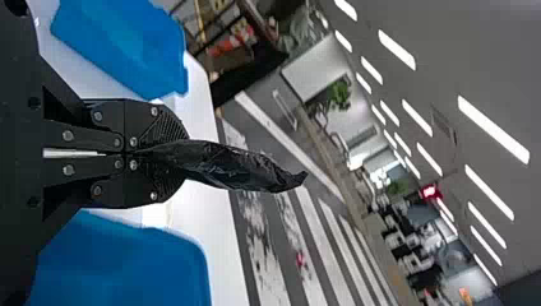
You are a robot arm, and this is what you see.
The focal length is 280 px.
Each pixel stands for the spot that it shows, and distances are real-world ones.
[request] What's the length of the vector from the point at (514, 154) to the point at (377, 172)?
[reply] 4.75 m
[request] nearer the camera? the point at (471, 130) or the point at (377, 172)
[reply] The point at (471, 130)
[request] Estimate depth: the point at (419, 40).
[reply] 4.28 m
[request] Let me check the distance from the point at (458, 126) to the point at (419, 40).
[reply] 1.77 m
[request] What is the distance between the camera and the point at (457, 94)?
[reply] 4.21 m
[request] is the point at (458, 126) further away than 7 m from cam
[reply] Nope
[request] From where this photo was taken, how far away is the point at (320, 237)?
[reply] 3.55 m
